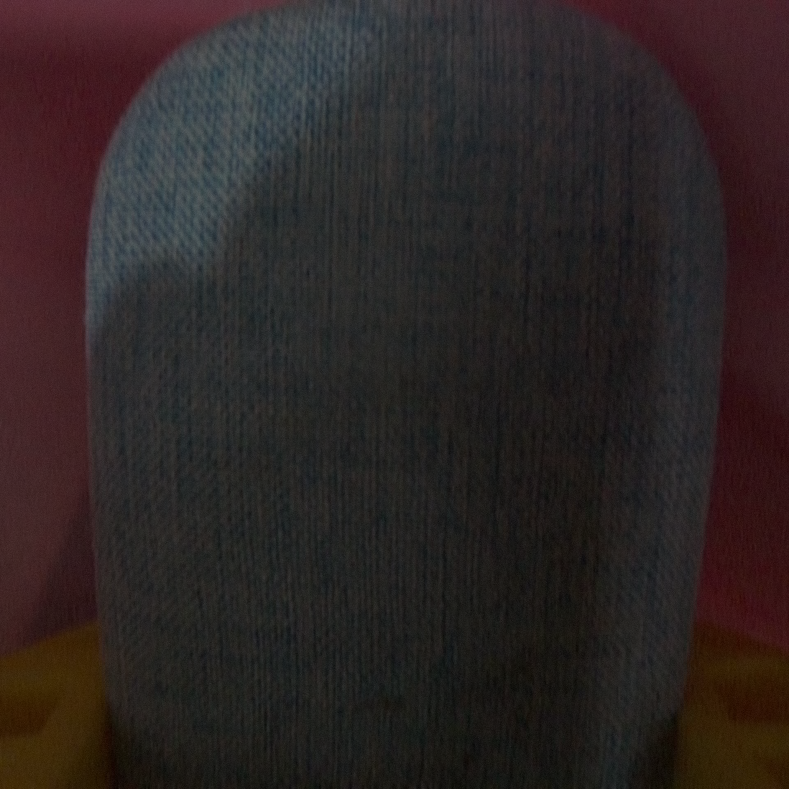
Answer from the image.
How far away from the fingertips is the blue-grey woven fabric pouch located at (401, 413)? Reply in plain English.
The distance separating the blue-grey woven fabric pouch located at (401, 413) from the fingertips is 48 millimetres.
